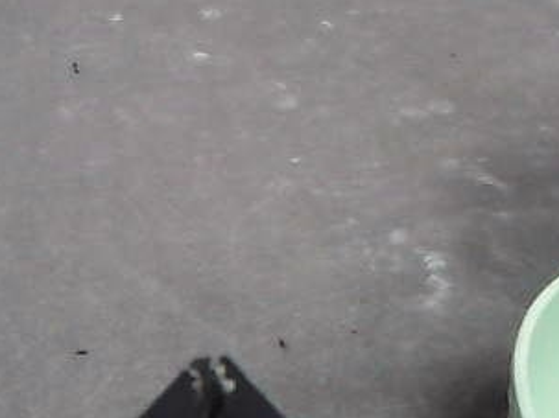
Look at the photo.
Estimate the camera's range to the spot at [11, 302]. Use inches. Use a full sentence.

The distance from the camera to the spot at [11, 302] is 12.7 in.

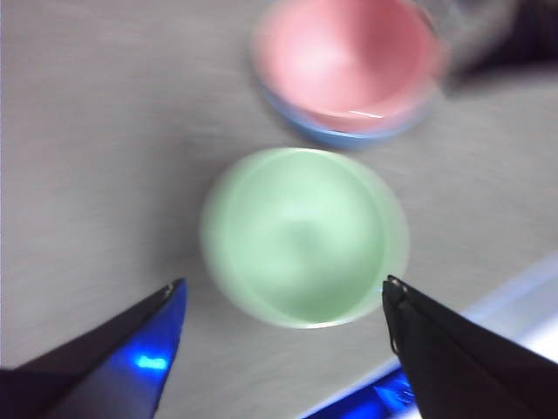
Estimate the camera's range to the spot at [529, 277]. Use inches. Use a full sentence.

The distance from the camera to the spot at [529, 277] is 14.9 in.

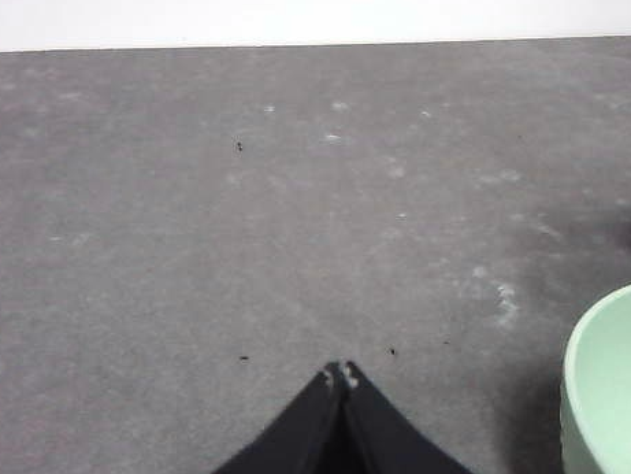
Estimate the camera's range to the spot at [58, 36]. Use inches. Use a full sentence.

The distance from the camera to the spot at [58, 36] is 29.6 in.

